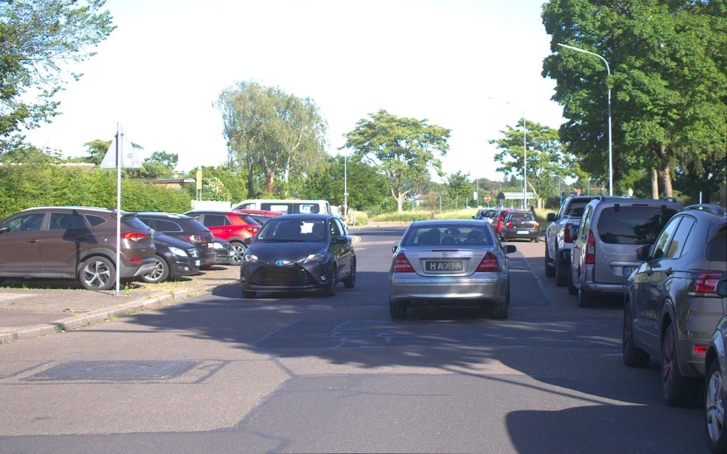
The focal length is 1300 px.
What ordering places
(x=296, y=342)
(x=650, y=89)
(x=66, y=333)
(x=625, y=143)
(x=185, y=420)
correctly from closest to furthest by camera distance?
(x=185, y=420) → (x=296, y=342) → (x=66, y=333) → (x=650, y=89) → (x=625, y=143)

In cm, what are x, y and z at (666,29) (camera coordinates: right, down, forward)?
(1370, -858, 5811)

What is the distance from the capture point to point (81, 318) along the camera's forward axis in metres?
18.3

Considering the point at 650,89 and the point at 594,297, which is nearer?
the point at 594,297

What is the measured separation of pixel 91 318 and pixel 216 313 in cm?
220

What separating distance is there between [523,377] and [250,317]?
26.1 ft

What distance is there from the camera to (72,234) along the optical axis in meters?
25.5

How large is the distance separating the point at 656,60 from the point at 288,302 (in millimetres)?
49882

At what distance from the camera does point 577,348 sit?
576 inches

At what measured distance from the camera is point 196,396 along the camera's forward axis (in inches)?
427

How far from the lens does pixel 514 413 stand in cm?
952

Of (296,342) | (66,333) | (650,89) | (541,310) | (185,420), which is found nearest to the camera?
(185,420)

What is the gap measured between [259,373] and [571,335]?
5.19 m

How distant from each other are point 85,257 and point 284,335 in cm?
1017

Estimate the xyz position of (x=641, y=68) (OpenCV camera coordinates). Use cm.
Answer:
(1282, -700, 5928)

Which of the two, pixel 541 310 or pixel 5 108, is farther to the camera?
pixel 5 108

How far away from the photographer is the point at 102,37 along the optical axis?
3419 cm

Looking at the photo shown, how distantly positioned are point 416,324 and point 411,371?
568 centimetres

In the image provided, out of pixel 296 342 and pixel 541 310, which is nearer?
pixel 296 342

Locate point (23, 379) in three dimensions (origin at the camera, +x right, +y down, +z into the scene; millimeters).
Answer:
(-3153, 1461, 12128)

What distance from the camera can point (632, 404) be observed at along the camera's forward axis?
10.3 m

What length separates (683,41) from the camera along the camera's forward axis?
190ft

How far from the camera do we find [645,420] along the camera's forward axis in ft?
30.9
